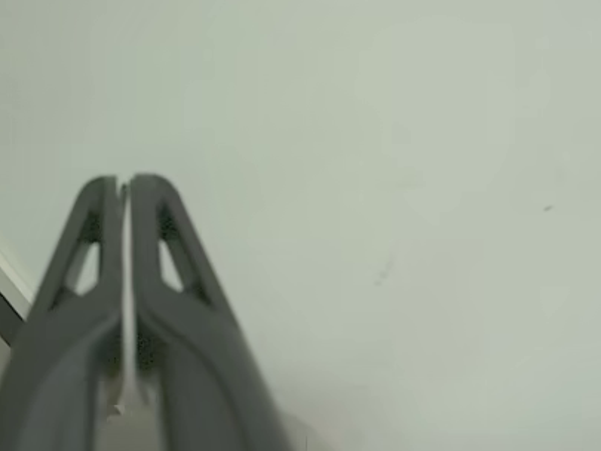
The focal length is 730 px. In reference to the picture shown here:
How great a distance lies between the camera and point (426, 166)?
0.724m

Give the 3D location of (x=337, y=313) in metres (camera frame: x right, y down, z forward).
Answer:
(0.036, 0.095, 0.842)

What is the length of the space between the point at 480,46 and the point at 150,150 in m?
0.302

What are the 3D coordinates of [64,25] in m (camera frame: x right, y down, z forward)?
(-0.201, -0.174, 0.594)

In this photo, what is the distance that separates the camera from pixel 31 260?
0.764 metres

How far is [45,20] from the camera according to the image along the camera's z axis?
0.588 m

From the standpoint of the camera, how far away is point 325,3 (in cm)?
61.0

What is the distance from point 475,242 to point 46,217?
0.432 meters

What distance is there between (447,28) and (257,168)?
208mm

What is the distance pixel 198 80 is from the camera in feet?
2.109

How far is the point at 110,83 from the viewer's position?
0.635 m

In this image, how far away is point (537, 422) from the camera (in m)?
0.974

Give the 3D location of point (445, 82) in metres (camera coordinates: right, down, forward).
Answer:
(0.123, -0.126, 0.669)

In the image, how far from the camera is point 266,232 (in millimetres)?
763

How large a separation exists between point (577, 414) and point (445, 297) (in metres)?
0.256

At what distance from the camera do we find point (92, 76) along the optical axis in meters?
0.629
